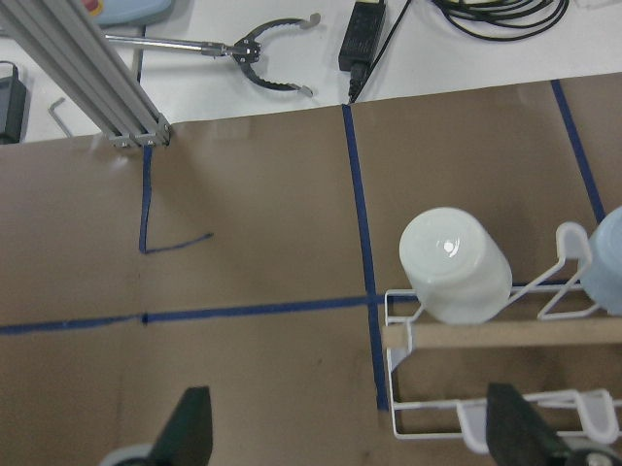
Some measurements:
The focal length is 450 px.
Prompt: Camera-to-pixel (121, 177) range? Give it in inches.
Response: 20.8 in.

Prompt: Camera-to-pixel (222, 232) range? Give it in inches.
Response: 19.3 in.

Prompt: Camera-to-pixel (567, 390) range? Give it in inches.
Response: 15.6 in.

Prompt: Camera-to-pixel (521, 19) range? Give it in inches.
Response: 24.9 in.

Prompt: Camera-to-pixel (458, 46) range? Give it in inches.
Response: 24.9 in.

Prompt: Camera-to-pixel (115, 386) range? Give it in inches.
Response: 17.5 in.

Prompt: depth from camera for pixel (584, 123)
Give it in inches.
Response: About 19.1 in from the camera.

